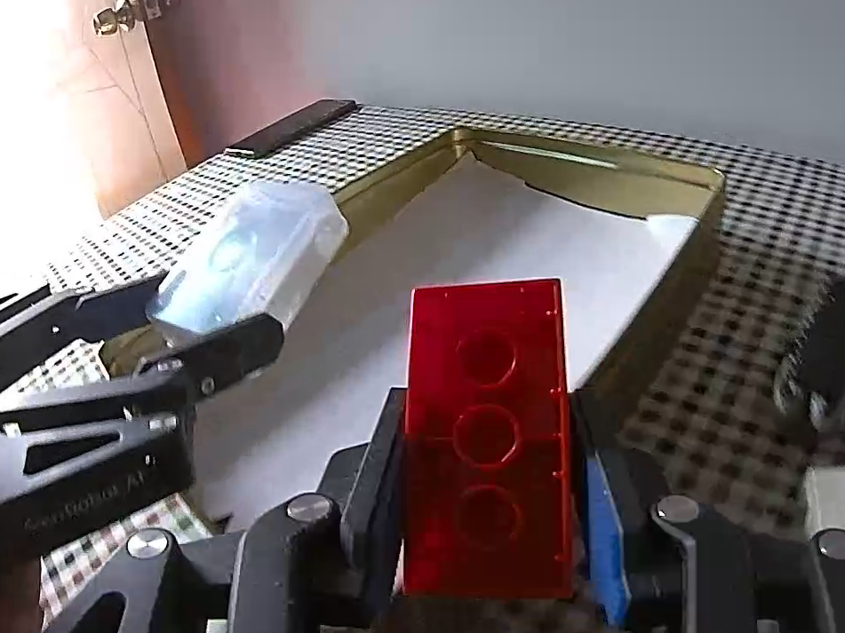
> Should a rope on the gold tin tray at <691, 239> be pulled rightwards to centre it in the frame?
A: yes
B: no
B: no
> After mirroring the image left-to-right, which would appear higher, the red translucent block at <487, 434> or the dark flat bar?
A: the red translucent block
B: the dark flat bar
B: the dark flat bar
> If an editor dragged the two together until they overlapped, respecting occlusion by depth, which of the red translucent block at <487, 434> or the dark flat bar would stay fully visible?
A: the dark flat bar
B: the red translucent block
B: the red translucent block
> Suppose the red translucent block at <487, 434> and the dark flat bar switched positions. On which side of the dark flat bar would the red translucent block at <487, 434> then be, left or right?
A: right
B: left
B: left
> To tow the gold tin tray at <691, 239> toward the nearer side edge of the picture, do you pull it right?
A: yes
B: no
A: yes
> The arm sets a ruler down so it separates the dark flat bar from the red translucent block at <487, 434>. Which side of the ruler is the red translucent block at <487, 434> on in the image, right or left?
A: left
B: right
B: right
